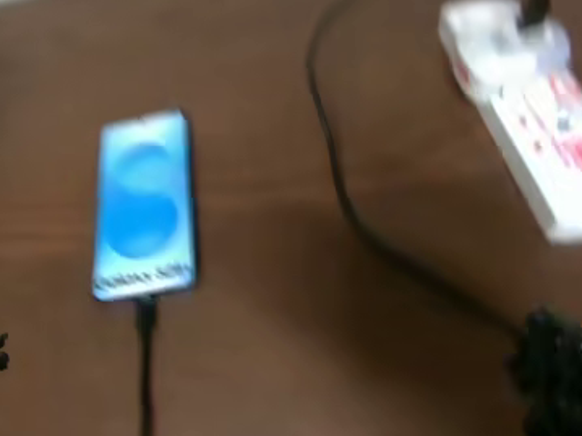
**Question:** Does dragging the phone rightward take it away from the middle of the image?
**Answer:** no

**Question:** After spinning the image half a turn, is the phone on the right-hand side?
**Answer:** yes

